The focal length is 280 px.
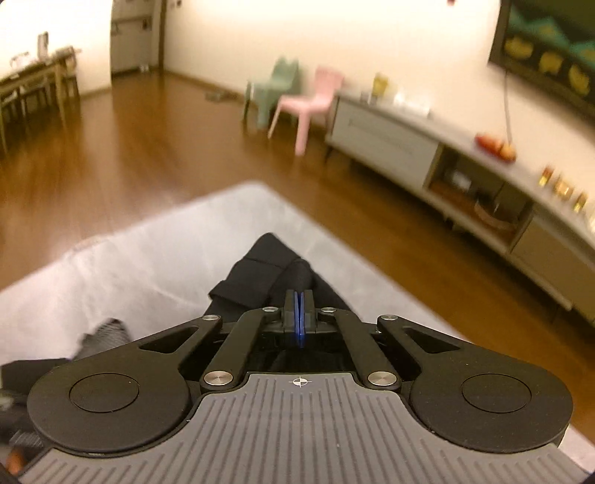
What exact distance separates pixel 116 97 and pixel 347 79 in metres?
2.978

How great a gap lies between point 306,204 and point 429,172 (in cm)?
58.7

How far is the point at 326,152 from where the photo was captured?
1.673m

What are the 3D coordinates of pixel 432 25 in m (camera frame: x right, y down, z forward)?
(0.689, -1.131, 1.034)

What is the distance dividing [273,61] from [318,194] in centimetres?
142.7

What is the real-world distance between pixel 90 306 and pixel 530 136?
160.1 centimetres

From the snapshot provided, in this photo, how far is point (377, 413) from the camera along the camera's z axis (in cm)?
5.0

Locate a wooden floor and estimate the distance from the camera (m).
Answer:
(149, 149), 1.618 m

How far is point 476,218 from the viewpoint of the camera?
1044 mm

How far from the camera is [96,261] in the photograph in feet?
1.008

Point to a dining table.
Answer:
(38, 69)

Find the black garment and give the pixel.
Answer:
(260, 275)

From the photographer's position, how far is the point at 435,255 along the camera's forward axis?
3.757ft

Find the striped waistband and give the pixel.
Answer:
[106,335]

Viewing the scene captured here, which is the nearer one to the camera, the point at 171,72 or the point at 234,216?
the point at 234,216

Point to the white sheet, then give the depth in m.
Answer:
(149,260), 0.328 m

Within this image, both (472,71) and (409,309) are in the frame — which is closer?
(409,309)

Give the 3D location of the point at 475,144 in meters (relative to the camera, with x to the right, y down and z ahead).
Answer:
(0.823, -0.445, 1.090)

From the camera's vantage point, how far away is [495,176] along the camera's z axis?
108.5 cm

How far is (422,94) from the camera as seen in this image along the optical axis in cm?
128.5

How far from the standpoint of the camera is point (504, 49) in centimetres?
77.2

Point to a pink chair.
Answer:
[312, 104]
